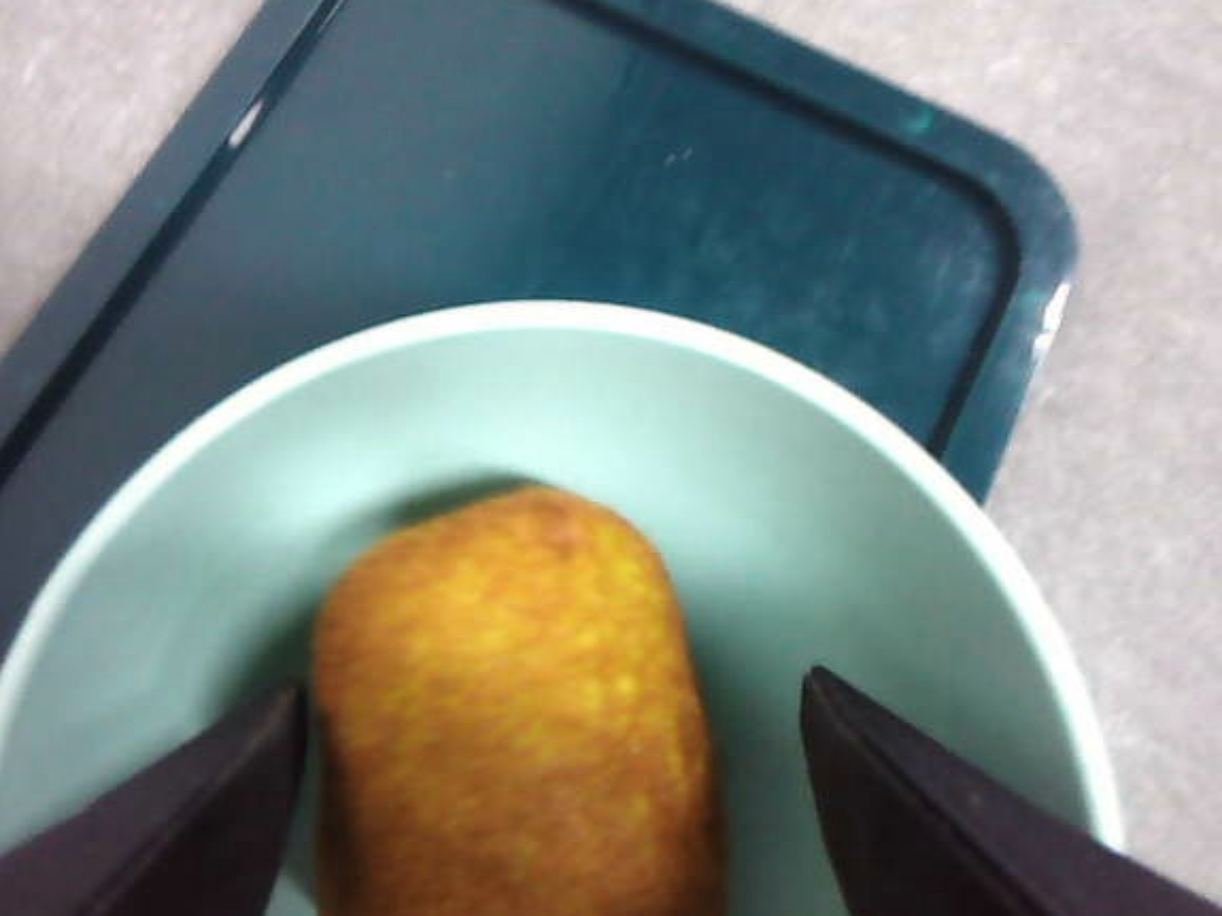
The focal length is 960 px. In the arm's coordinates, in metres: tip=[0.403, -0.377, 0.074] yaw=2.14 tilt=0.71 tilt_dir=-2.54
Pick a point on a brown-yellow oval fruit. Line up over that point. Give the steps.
Brown-yellow oval fruit: pixel (523, 747)
Going straight down, the gripper lands at: (565, 700)
Offset right in the picture ≈ -0.004 m
Offset up in the picture ≈ -0.007 m
Picture right, in the arm's axes = (cos(yaw), sin(yaw)) = (cos(2.14), sin(2.14)) = (-0.539, 0.842)
Picture up, in the arm's axes = (-sin(yaw), cos(yaw)) = (-0.842, -0.539)
Move = offset right · picture right + offset up · picture up = -0.004 · (-0.539, 0.842) + (-0.007) · (-0.842, -0.539) = (0.008, 0.000) m
Target = tip + move = (0.403, -0.377) + (0.008, 0.000) = (0.411, -0.377) m
Length of the move = √(0.008² + 0.000²) = 0.008 m
Lined up before moving (within 0.02 m)? 0.008 < 0.02, so yes
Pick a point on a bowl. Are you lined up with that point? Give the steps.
Bowl: pixel (713, 383)
Going straight down, the gripper lands at: (565, 700)
Offset right in the picture ≈ 0.020 m
Offset up in the picture ≈ 0.038 m
Picture right, in the arm's axes = (cos(yaw), sin(yaw)) = (cos(2.14), sin(2.14)) = (-0.539, 0.842)
Picture up, in the arm's axes = (-sin(yaw), cos(yaw)) = (-0.842, -0.539)
Move = offset right · picture right + offset up · picture up = 0.020 · (-0.539, 0.842) + 0.038 · (-0.842, -0.539) = (-0.043, -0.004) m
Target = tip + move = (0.403, -0.377) + (-0.043, -0.004) = (0.360, -0.381) m
Length of the move = √((-0.043)² + (-0.004)²) = 0.043 m
Lined up (within 0.02 m)? 0.043 ≥ 0.02, so no
